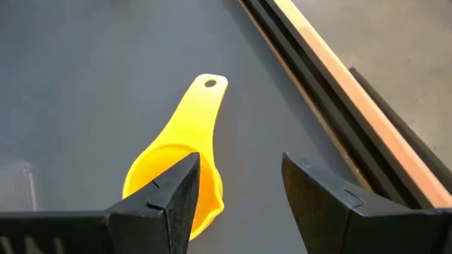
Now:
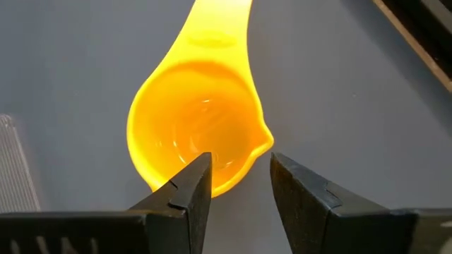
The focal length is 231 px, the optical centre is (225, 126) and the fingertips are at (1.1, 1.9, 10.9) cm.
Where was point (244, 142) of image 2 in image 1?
[204, 206]
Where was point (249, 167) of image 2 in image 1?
[208, 225]
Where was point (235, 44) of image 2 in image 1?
[204, 134]
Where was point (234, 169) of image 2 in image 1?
[197, 225]
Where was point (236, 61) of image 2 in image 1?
[204, 146]
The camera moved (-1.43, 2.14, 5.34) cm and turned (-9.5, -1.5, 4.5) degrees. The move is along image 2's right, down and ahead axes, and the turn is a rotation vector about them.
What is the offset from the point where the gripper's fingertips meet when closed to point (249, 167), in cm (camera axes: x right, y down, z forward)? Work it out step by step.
Same point in image 1: (208, 225)
Lens distortion: small
Without the rotation = (208, 225) rotated by (9.5, 1.5, -4.5) degrees = (221, 183)
Shift in x = 221 - 249 = -28 px
Pixels from centre = 221 - 225 = -4 px
Depth = (focal length · move right - pixels from centre · move ahead) / shift = (231 · (-1.43) - (-4) · 5.34) / (-28) = (-330.33 - (-21.36)) / (-28) = -308.97 / (-28) = 11.0 cm
Right of the camera = (x - centre x) · depth / focal length = (249 - 225) · 11.0 / 231 = 1.1 cm
Down from the camera = (y - centre y) · depth / focal length = (167 - 126) · 11.0 / 231 = 2.0 cm
From the fingertips = (right, down, depth) - fingertips = (1.1, 2.0, 11.0) - (1.1, 1.9, 10.9) = (0.0, 0.1, 0.1) cm
Between the fingers? yes
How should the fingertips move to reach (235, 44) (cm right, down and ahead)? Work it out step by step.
Same point in image 1: (204, 134)
Lens distortion: small
Without the rotation = (204, 134) rotated by (9.5, 1.5, -4.5) degrees = (209, 97)
Shift in y = 97 - 44 = 53 px
Pixels from centre = 97 - 126 = -29 px
Depth = (focal length · move down - pixels from centre · move ahead) / shift = (231 · 2.14 - (-29) · 5.34) / 53 = (494.34 - (-154.86)) / 53 = 649.2 / 53 = 12.2 cm
Right of the camera = (x - centre x) · depth / focal length = (235 - 225) · 12.2 / 231 = 0.5 cm
Down from the camera = (y - centre y) · depth / focal length = (44 - 126) · 12.2 / 231 = -4.3 cm
From the fingertips = (right, down, depth) - fingertips = (0.5, -4.3, 12.2) - (1.1, 1.9, 10.9) = (-0.6, -6.2, 1.3) cm
Between the fingers? no
